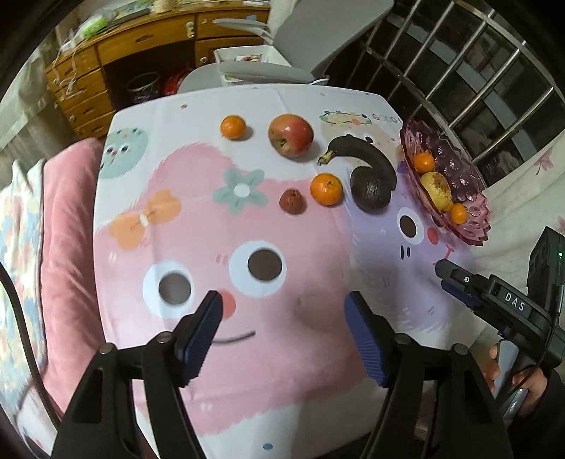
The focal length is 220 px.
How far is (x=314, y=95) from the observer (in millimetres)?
392

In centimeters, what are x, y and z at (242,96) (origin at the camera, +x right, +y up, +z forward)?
(-7.5, 27.5, 35.0)

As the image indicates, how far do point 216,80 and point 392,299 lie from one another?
2.912 feet

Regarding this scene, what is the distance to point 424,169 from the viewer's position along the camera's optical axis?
0.337m

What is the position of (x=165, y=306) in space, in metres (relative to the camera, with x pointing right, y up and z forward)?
(-0.134, -0.078, 0.219)

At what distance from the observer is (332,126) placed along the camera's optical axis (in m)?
0.363

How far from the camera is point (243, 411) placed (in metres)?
0.195

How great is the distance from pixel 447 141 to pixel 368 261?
37.4 cm

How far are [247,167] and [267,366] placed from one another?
26.3 centimetres

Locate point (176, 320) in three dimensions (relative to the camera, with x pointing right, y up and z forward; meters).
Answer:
(-0.120, -0.093, 0.216)

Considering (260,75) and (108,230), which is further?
(260,75)

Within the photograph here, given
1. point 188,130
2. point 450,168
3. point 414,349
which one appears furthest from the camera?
point 450,168

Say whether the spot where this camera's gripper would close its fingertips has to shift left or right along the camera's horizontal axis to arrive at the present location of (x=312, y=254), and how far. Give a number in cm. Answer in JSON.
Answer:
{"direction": "right", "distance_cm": 4.0}

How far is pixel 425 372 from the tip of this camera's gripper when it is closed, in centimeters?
9.3

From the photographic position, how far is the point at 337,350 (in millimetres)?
239

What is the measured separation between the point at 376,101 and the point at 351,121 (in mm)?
169

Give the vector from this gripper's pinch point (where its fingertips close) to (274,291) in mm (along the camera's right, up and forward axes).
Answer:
(-8, -25, 119)

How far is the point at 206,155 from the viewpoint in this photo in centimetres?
29.2

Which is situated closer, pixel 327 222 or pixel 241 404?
pixel 241 404

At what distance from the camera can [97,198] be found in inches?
9.34

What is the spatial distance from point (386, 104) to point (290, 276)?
527mm

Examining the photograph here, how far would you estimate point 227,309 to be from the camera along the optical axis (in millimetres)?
233

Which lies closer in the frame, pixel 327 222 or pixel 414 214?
pixel 327 222

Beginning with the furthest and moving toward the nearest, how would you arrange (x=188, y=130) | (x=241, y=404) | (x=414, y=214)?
1. (x=414, y=214)
2. (x=188, y=130)
3. (x=241, y=404)

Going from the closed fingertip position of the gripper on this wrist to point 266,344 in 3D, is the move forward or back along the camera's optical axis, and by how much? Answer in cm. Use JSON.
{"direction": "forward", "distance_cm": 9.8}

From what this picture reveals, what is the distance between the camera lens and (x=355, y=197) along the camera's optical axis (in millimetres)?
289

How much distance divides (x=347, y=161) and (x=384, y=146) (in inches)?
4.83
